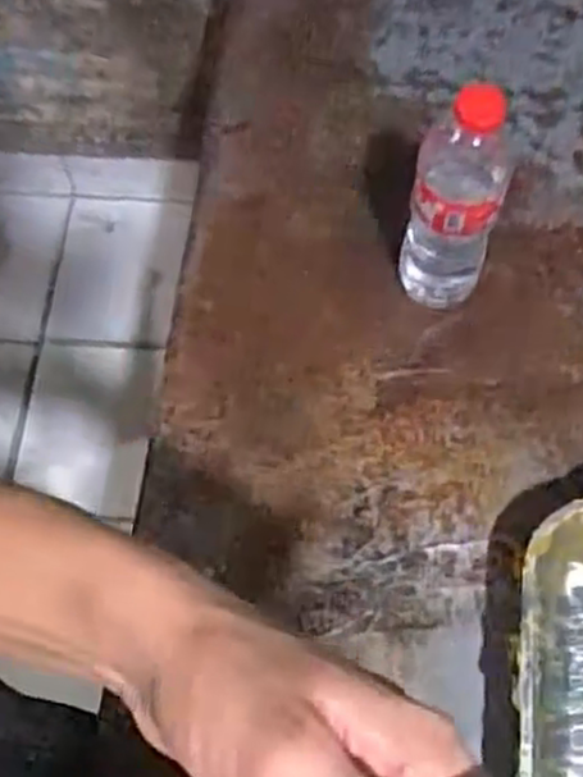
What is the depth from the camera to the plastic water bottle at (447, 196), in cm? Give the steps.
Opposite edges: (480, 82), (437, 310)
Physical size across the line of sight ≈ 17.0 cm
Apparent size = √((480 - 437)² + (310 - 82)²) = 232 px
Focal length ≈ 960 px
Distance = focal length · physical size / apparent size = 960 · 17.0 / 232 = 70.3 cm
